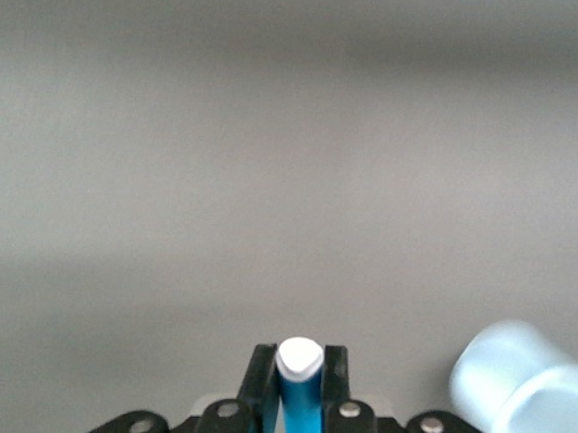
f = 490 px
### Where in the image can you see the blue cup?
<537, 417>

